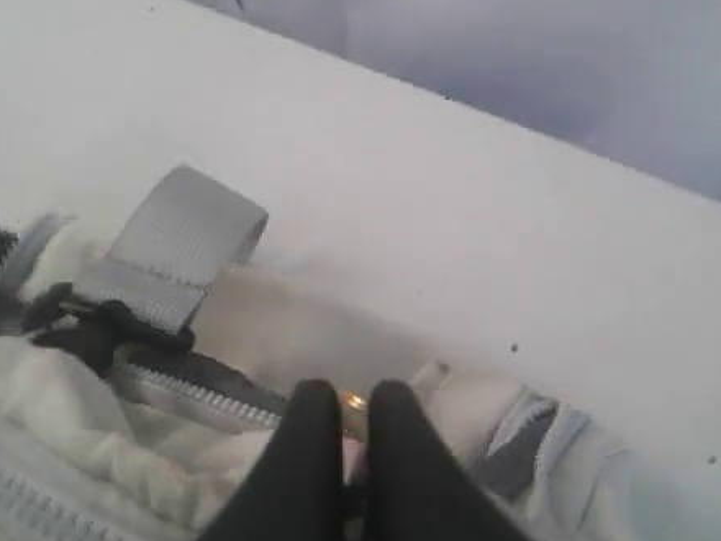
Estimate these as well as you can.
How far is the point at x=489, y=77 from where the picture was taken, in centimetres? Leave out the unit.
44
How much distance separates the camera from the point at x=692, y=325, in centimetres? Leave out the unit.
34
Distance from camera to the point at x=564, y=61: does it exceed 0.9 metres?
nope
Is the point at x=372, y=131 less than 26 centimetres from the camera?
nope
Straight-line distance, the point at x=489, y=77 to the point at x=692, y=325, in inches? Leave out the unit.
7
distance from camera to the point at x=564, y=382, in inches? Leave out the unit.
13
